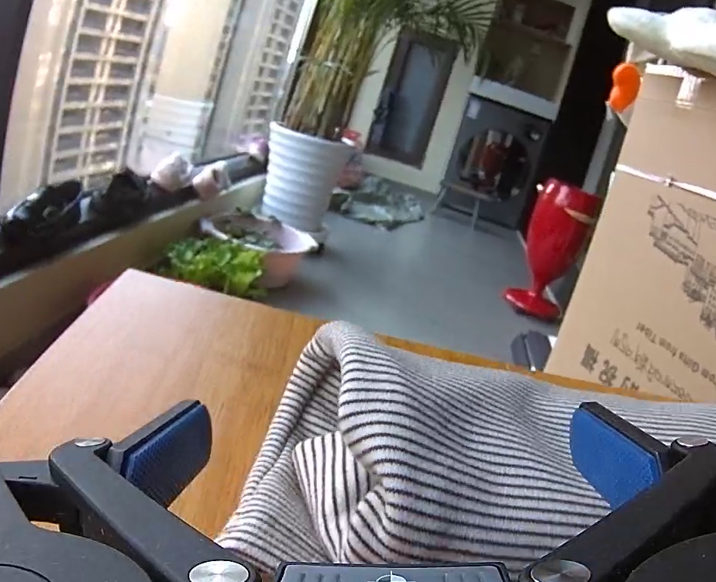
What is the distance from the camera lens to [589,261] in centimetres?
107.3

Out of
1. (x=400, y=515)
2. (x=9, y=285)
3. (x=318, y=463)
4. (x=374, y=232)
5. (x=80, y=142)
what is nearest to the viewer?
(x=400, y=515)

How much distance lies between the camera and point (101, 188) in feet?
4.155

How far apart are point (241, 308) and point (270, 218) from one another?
1.631m

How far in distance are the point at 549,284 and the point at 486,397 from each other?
2162mm

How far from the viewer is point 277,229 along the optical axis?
1.918 metres

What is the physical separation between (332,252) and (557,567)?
226.7 cm

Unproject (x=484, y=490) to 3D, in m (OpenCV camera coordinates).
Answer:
(0.037, 0.060, 0.164)

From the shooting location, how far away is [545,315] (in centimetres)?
217.2

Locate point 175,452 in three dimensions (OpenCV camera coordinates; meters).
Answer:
(-0.042, 0.037, 0.125)

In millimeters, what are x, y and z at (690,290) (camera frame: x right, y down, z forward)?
(529, 3, 821)

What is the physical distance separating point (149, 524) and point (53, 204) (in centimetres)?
115.6

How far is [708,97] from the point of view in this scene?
0.797 m

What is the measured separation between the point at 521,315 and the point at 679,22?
5.010ft

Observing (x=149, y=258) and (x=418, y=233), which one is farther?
(x=418, y=233)

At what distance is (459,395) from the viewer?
0.195m

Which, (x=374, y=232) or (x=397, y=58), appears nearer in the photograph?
(x=374, y=232)

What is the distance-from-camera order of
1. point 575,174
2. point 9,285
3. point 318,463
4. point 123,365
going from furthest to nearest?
point 575,174, point 9,285, point 123,365, point 318,463

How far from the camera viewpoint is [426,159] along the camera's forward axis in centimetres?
401.6

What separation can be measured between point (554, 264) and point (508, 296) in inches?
9.07

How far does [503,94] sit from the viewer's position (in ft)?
12.332

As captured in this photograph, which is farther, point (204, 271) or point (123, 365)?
point (204, 271)

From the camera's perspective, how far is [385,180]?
3.957 meters
